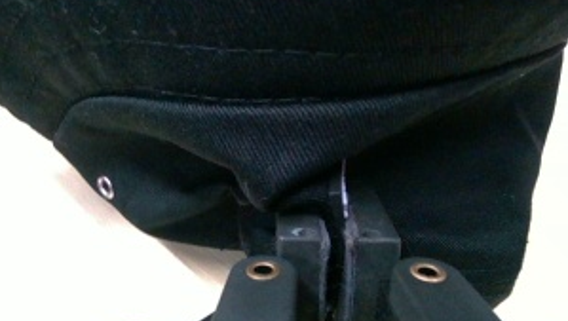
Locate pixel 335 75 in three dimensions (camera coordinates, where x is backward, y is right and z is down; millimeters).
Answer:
(-69, 8, -14)

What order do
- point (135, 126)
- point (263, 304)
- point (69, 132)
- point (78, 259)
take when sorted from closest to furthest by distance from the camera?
point (263, 304) < point (135, 126) < point (69, 132) < point (78, 259)

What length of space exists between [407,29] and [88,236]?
0.207 meters

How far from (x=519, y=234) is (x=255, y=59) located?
0.071m

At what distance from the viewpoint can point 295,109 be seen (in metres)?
0.074

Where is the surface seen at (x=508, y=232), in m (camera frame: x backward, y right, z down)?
(-0.092, 0.050, 0.016)

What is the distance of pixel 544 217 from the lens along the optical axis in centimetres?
21.7

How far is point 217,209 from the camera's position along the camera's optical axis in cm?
12.3

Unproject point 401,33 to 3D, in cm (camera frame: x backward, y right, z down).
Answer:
(-6.3, 1.8, -1.9)

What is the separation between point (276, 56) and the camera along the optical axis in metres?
0.067

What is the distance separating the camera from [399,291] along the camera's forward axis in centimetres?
6.6

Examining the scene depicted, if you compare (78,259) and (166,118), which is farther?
(78,259)

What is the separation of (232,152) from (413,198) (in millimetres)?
41

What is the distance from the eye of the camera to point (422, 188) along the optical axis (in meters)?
0.091

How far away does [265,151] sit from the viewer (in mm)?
77

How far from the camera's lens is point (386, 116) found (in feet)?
0.239

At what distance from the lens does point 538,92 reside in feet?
0.279

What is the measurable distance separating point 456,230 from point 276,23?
0.198ft

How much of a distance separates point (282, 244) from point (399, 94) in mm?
34

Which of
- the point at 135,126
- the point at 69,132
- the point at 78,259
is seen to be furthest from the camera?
the point at 78,259

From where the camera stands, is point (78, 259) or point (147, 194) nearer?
point (147, 194)

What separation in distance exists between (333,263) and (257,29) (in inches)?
1.90

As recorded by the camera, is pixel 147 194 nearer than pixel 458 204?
No
